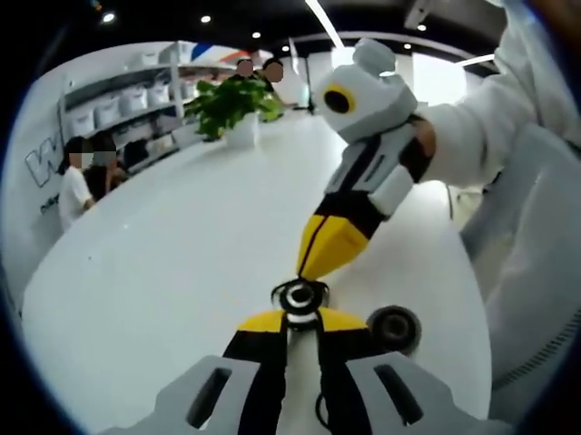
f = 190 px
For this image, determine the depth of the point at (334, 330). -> Roughly 8.6 cm.
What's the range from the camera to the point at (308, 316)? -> 11.9 cm, roughly.
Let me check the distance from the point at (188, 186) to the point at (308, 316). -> Around 42.2 cm, point to point.
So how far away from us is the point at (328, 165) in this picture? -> Looks like 40.7 cm.
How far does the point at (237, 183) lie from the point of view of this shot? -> That's 37.2 cm.
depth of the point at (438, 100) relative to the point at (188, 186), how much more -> Close to 267.1 cm.
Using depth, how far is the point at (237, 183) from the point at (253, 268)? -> The distance is about 23.8 cm.
